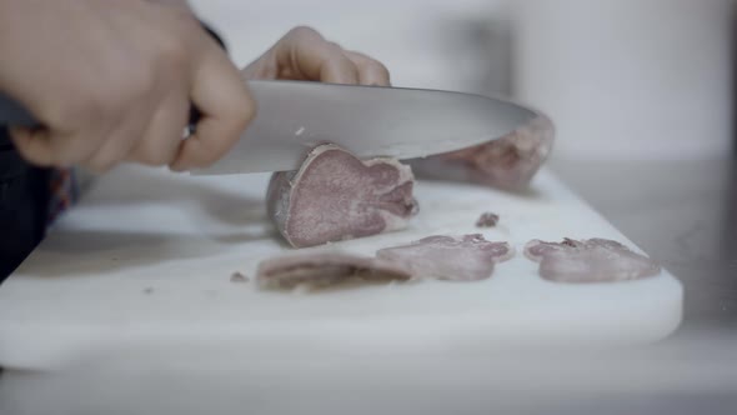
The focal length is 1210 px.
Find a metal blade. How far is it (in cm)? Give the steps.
Pixel: (362, 124)
Endpoints: (192, 171), (535, 114)
Span in the image = sqrt((535 - 192)^2 + (171 - 114)^2) = 348 px
True span: about 20.0 cm
Depth = focal length * true span / span in the image = 1210 * 20.0 / 348 = 69.5 cm
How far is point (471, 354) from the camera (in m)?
0.569
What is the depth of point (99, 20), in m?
0.572
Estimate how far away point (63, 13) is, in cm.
56.8
